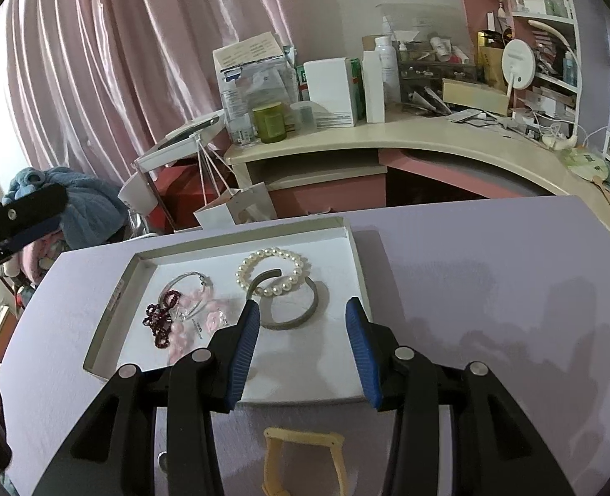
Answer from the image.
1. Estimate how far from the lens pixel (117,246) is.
0.397 m
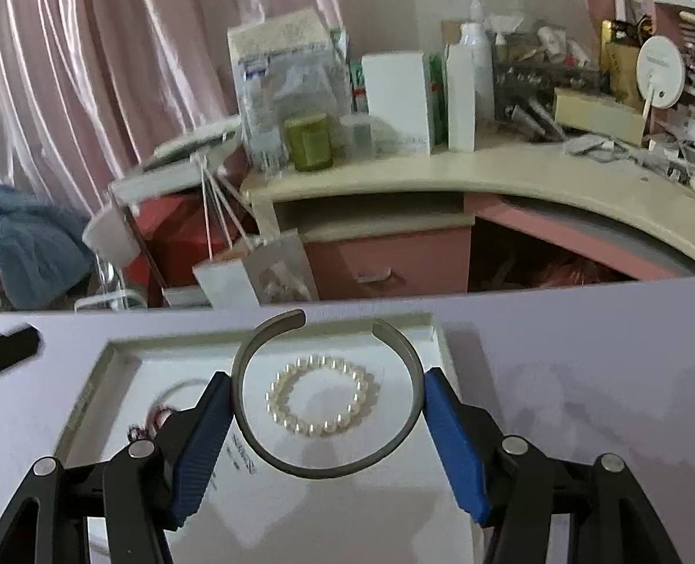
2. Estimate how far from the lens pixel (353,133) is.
0.600 m
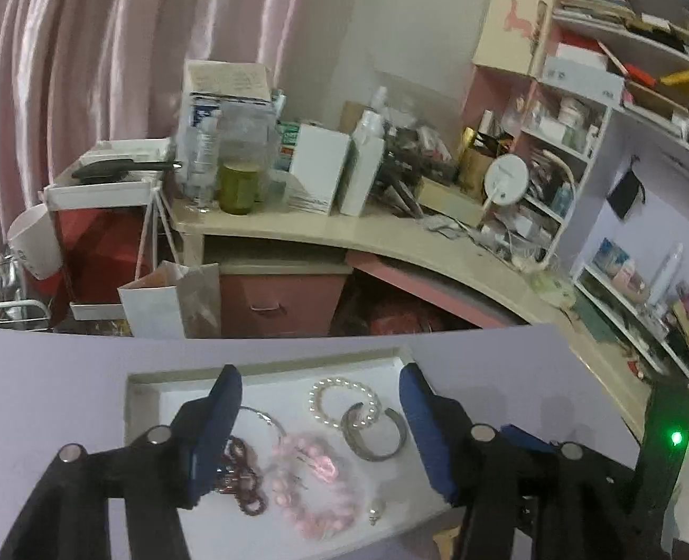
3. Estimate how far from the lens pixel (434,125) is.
1.035 m
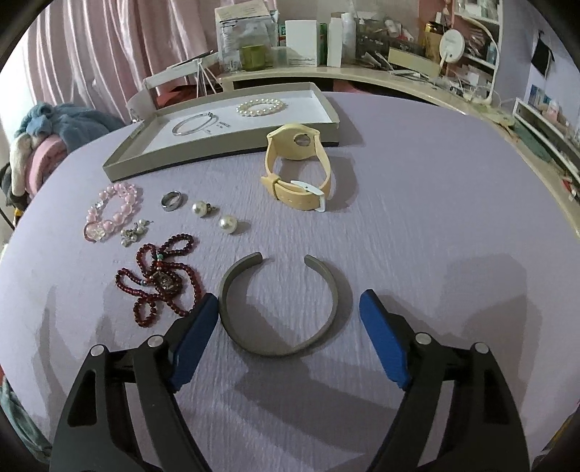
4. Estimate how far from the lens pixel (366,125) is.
0.257 m
